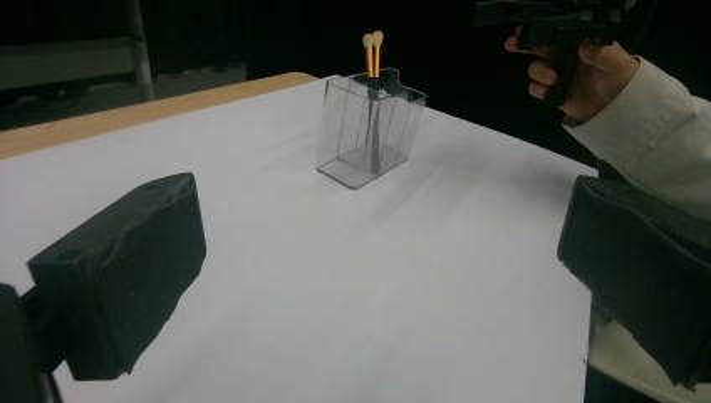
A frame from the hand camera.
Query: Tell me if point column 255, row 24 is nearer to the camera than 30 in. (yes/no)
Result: No
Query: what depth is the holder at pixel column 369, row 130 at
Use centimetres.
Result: It's about 36 cm away.
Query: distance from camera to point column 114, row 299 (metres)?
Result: 0.06 m.
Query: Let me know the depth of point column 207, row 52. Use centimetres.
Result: Somewhere near 254 cm.
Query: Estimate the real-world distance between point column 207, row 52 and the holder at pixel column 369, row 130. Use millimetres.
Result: Looks like 2607 mm.
